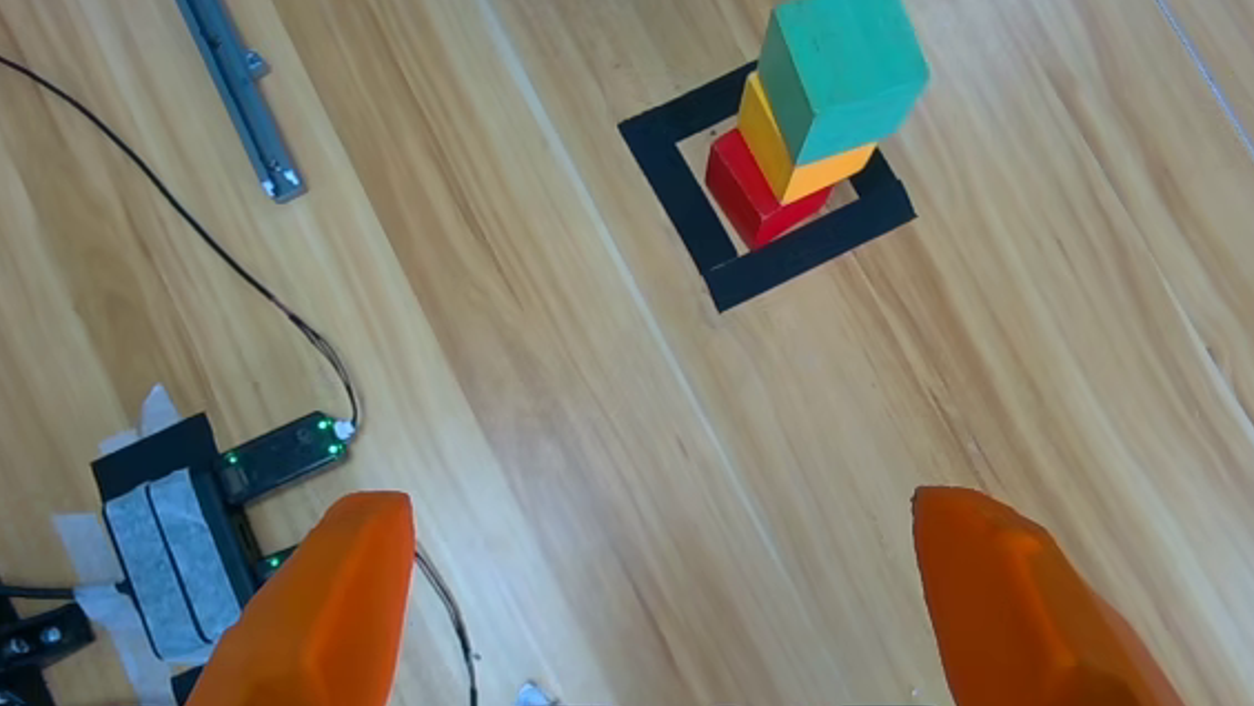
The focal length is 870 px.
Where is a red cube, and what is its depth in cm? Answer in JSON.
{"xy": [760, 218], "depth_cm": 36.3}
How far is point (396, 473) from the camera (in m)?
0.39
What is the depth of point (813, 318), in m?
0.40
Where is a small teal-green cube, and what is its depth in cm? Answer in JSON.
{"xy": [844, 74], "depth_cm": 27.9}
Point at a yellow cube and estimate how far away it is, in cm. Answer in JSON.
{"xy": [795, 180], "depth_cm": 33.1}
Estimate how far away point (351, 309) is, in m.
0.40
